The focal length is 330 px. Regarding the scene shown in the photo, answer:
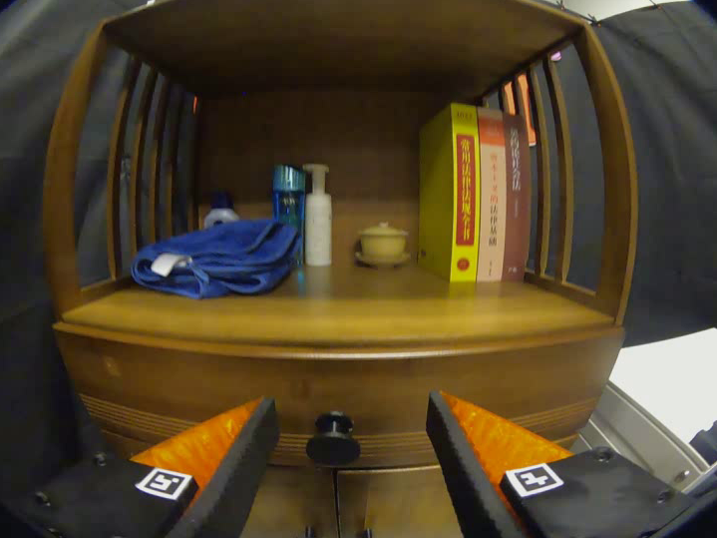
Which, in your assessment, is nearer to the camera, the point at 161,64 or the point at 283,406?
the point at 283,406

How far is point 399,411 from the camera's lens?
0.770 feet

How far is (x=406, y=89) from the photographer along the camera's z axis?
1.763 feet

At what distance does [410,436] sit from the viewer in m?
0.237

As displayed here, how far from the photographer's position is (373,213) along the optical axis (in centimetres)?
59.1

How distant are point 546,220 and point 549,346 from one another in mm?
239

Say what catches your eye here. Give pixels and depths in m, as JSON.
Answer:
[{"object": "slim white pump bottle", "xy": [317, 215], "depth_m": 0.535}, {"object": "crumpled blue towel", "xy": [218, 258], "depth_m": 0.341}, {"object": "thick yellow book", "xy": [451, 192], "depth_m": 0.426}, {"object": "orange-spined book", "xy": [492, 194], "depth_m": 0.418}, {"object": "wooden countertop", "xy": [346, 311], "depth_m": 0.299}, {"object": "small white-capped bottle", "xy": [221, 212], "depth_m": 0.531}]

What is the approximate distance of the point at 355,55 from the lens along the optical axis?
40.6 centimetres

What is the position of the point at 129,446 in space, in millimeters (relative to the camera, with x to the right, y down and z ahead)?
(-242, 215, 228)

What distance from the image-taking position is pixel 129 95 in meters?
0.297

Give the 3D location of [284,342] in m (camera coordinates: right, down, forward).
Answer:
(-0.055, 0.063, 0.234)

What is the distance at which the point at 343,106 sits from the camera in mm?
553

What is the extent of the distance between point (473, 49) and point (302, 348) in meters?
0.507

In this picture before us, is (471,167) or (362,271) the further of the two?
(362,271)

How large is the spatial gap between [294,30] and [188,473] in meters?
0.509

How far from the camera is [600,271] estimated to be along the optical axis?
27.6cm

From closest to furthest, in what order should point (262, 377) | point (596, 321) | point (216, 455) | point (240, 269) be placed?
point (216, 455) → point (262, 377) → point (596, 321) → point (240, 269)

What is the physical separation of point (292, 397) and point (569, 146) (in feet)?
1.450
